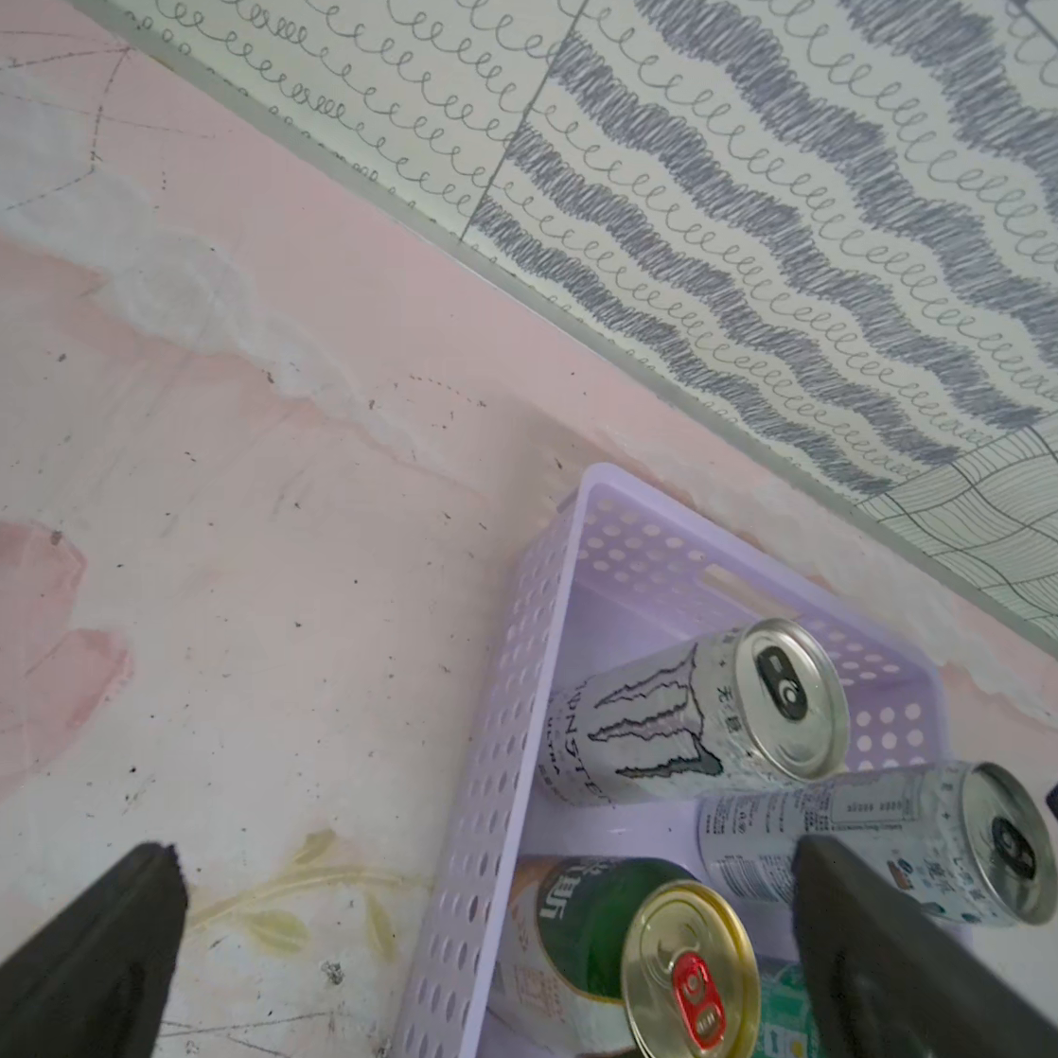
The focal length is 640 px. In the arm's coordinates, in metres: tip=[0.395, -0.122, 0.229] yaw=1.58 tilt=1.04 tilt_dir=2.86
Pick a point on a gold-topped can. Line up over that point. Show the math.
Gold-topped can: pixel (625, 982)
Where the gripper would land: (259, 889)
Gap right in the picture ≈ 0.094 m
Gap up in the picture ≈ -0.025 m
Picture right, in the arm's axes = (cos(yaw), sin(yaw)) = (cos(1.58), sin(1.58)) = (-0.009, 1.000)
Picture up, in the arm's axes = (-sin(yaw), cos(yaw)) = (-1.000, -0.009)
Move = gap right × picture right + gap up × picture up = 0.094 × (-0.009, 1.000) + (-0.025) × (-1.000, -0.009) = (0.024, 0.094) m
Target = tip + move = (0.395, -0.122) + (0.024, 0.094) = (0.419, -0.028) m
Distance to move = √(0.024² + 0.094²) = 0.097 m
Lined up before the move (within 0.02 m)? 0.097 ≥ 0.02, so no
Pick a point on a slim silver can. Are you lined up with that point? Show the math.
Slim silver can: pixel (947, 828)
Where the gripper would land: (259, 889)
Gap right in the picture ≈ 0.230 m
Gap up in the picture ≈ 0.017 m
Picture right, in the arm's axes = (cos(yaw), sin(yaw)) = (cos(1.58), sin(1.58)) = (-0.009, 1.000)
Picture up, in the arm's axes = (-sin(yaw), cos(yaw)) = (-1.000, -0.009)
Move = gap right × picture right + gap up × picture up = 0.230 × (-0.009, 1.000) + 0.017 × (-1.000, -0.009) = (-0.019, 0.230) m
Target = tip + move = (0.395, -0.122) + (-0.019, 0.230) = (0.376, 0.108) m
Distance to move = √((-0.019)² + 0.230²) = 0.231 m
Lined up (within 0.02 m)? 0.231 ≥ 0.02, so no
